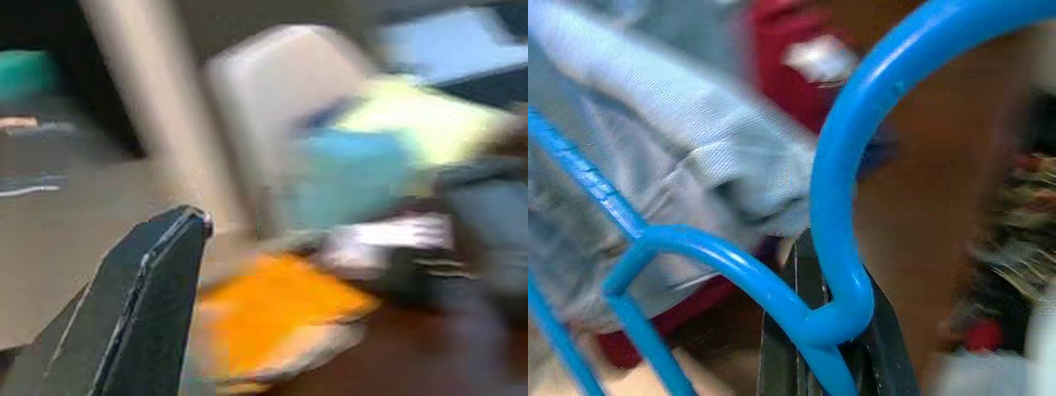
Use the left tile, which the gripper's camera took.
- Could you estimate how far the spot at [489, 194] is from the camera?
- 21.6 inches.
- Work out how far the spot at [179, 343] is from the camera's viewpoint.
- 3.8 inches.
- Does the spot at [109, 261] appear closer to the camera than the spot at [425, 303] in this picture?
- Yes.
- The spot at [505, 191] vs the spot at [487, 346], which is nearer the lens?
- The spot at [487, 346].
